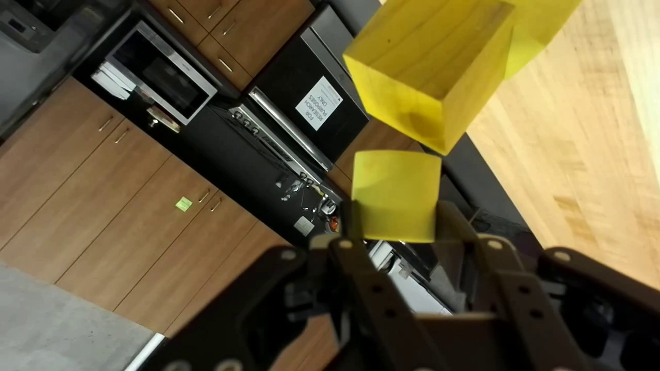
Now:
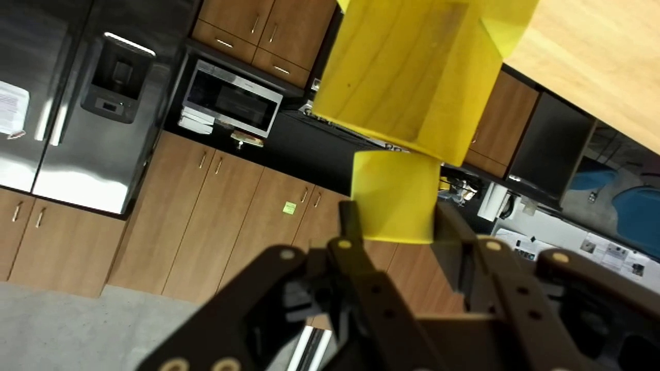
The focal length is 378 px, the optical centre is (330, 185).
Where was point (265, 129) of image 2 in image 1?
[187, 116]
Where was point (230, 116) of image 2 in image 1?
[154, 90]
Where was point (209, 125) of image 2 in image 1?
[127, 91]
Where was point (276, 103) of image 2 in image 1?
[208, 95]
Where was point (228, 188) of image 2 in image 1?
[123, 163]
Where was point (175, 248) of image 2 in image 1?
[34, 208]
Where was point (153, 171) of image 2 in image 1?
[42, 115]
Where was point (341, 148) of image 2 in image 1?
[256, 163]
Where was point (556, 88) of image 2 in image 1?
[484, 149]
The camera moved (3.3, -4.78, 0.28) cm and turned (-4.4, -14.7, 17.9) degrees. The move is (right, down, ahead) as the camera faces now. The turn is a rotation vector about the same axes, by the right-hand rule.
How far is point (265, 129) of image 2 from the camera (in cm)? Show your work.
Match in image 1: (187, 116)
Lens distortion: small
With the camera's turn undone = (187, 116) rotated by (4.4, 14.7, -17.9) degrees = (270, 122)
Disparity in y = 122 - 129 = -7 px, too small to triangulate
Depth: about 247.9 cm
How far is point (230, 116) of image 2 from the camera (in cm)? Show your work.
Match in image 1: (154, 90)
Lens distortion: small
With the camera's turn undone = (154, 90) rotated by (4.4, 14.7, -17.9) degrees = (236, 109)
Disparity in y = 109 - 116 = -7 px, too small to triangulate
Depth: about 246.1 cm
